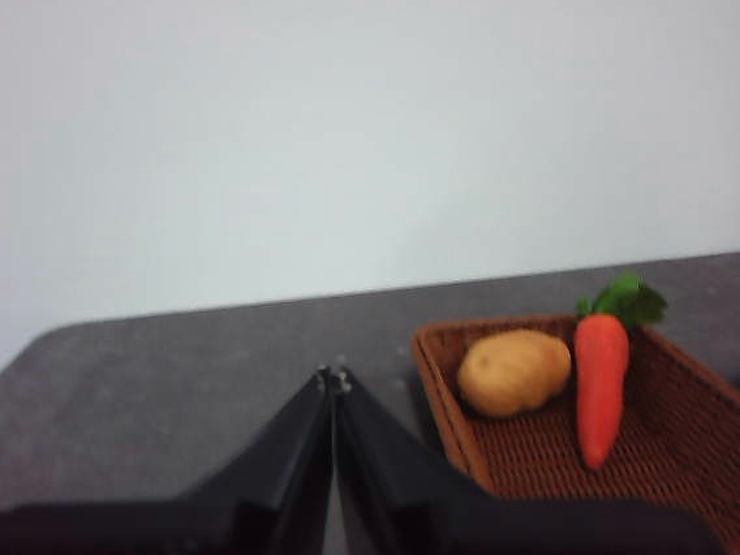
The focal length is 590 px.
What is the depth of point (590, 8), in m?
0.712
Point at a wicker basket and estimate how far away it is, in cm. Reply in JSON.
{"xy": [675, 456], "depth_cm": 40.1}
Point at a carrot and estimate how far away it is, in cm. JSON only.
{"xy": [628, 305], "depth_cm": 47.9}
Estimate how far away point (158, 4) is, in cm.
65.7
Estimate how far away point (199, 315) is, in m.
0.755
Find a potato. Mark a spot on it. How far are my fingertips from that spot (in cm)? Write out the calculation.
Where the fingertips would meet: at (332, 387), depth ≈ 13.3 cm
Potato: at (512, 370), depth ≈ 43.9 cm
Ahead = object depth - fingertip depth = 43.9 - 13.3 = 30.6 cm
Right of the fingertips ≈ 13.3 cm
Down from the fingertips ≈ 4.9 cm
Distance = √(ahead² + right² + down²) = √(30.6² + 13.3² + 4.9²) = 33.7 cm
